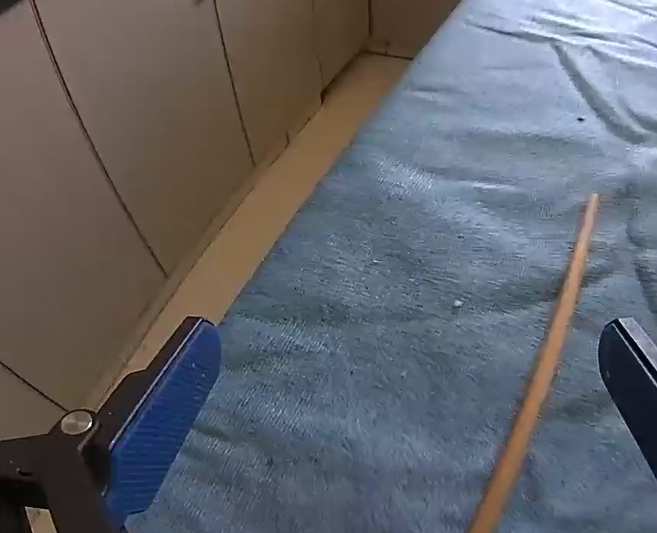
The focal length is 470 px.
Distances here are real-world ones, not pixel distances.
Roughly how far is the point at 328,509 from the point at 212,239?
1071mm

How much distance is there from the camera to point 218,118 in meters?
1.035

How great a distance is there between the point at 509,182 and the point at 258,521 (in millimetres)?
165

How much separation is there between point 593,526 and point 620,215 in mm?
131

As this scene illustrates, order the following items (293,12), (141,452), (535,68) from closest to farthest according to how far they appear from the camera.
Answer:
(141,452) → (535,68) → (293,12)

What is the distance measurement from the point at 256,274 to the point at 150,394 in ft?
0.306

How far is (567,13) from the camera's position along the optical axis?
275 millimetres

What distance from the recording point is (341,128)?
1.343 m

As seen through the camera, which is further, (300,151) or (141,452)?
(300,151)

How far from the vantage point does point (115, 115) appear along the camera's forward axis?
0.761 metres

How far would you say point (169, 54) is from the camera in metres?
0.817

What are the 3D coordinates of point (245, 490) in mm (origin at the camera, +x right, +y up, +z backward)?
(-28, -70, -133)

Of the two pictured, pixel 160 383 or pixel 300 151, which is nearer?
pixel 160 383

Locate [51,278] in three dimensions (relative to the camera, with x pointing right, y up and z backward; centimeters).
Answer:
(-51.0, -4.3, -75.2)

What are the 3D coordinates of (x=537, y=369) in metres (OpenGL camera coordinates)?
(0.068, -0.037, -0.144)

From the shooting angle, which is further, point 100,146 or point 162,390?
point 100,146

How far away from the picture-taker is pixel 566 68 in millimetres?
235

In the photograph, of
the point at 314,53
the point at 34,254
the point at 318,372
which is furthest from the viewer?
the point at 314,53

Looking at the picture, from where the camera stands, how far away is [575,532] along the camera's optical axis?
0.369 feet

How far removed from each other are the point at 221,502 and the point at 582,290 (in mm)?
146

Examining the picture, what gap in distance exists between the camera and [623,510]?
0.113 meters

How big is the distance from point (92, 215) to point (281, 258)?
0.759m

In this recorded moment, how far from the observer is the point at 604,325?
0.488 feet
